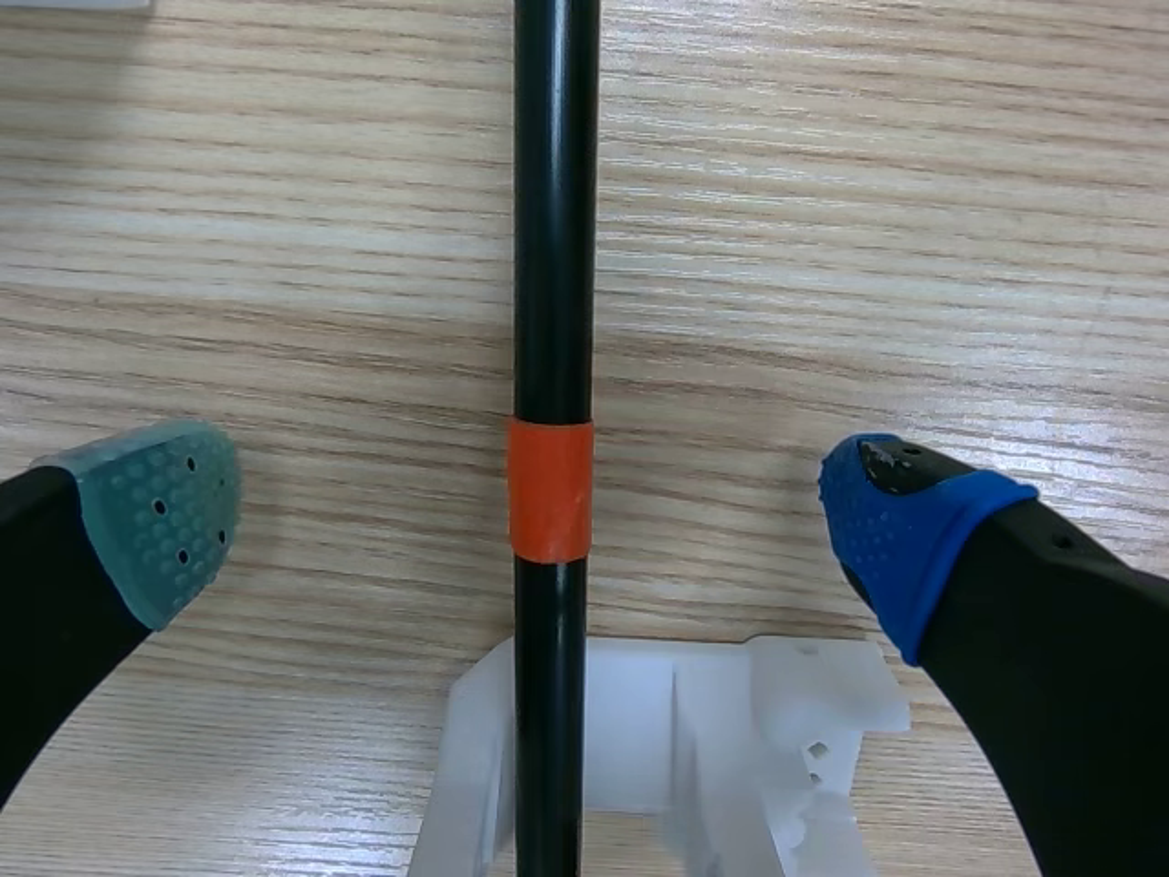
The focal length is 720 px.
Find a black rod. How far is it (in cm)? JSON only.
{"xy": [552, 366], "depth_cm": 10.4}
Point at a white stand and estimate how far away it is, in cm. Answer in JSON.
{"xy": [713, 750], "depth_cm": 12.6}
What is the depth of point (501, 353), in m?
0.129
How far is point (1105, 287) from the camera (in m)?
0.125
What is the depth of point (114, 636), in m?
0.089
